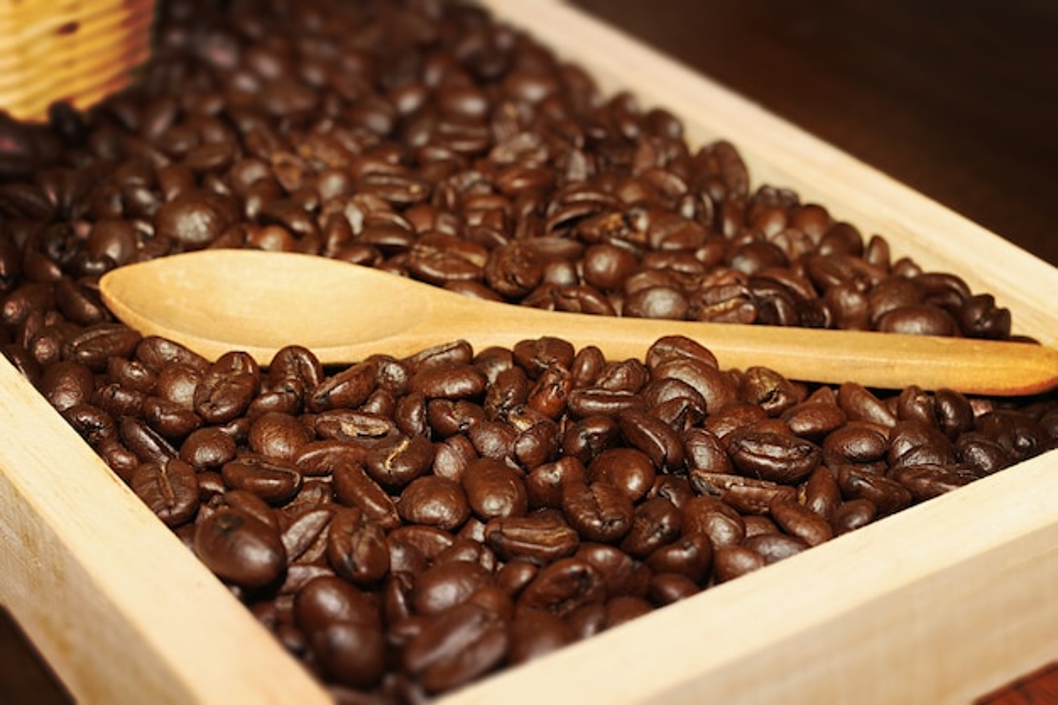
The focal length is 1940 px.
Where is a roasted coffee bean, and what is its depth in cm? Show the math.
Pixel: (457, 648)
Endpoints: (409, 672), (504, 624)
Size in the image = sqrt((504 - 409)^2 + (672 - 624)^2) = 106 px
True size: about 1.1 cm
Distance from the camera = focal length * true size / size in the image = 1940 * 1.1 / 106 = 20.1 cm
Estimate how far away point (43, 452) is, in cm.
24.1
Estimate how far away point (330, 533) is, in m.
0.232
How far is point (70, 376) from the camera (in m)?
0.265
